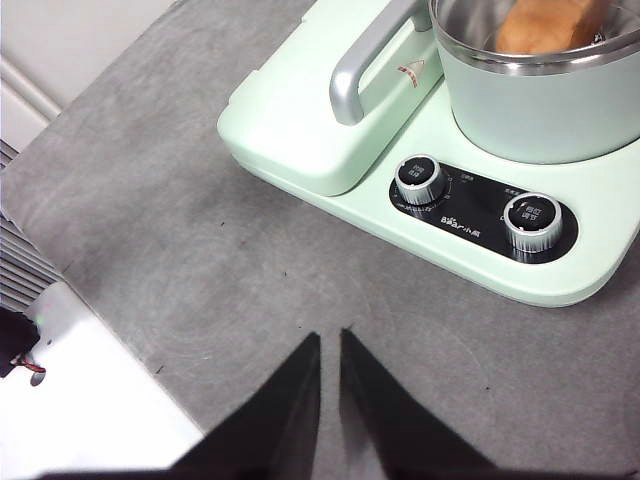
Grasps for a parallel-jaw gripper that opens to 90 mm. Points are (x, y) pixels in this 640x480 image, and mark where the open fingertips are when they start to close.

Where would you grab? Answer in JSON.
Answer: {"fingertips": [[487, 228], [581, 225]]}

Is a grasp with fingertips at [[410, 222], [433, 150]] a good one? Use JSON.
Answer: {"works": false, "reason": "blocked"}

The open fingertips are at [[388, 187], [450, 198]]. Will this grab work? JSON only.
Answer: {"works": true}

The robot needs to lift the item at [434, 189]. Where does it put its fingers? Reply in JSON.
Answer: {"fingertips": [[389, 204], [451, 164]]}

